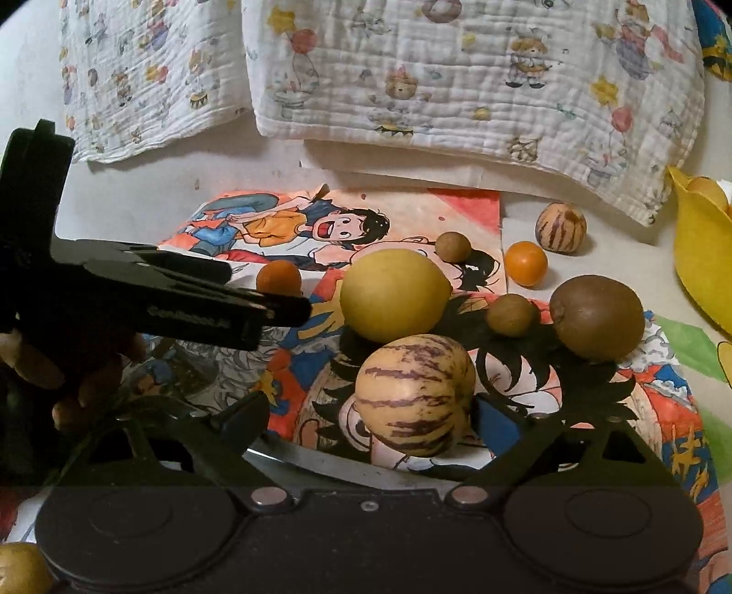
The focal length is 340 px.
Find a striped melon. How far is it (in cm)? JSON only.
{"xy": [415, 386], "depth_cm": 12.5}
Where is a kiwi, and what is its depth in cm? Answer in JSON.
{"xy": [598, 320], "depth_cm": 15.9}
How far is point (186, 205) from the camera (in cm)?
46.4
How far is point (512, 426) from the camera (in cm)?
9.5
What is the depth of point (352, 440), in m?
0.157
